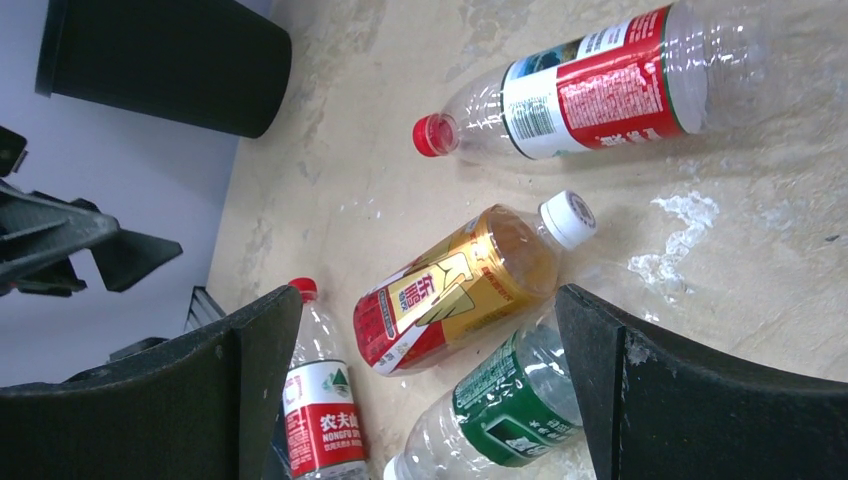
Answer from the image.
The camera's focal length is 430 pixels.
From the green label @ (510, 425), the jaws are off to the left as seen in the photo.
The red-and-white label @ (322, 417) and the red cap @ (431, 130) differ in distance from the gripper's fingertips, and the farther object is the red-and-white label.
The way the red cap @ (431, 130) must go, vertically in the frame, to land at the green label @ (510, 425) is down.
Pushing the green label @ (510, 425) to the red-and-white label @ (322, 417) moves it, in depth from the camera, farther
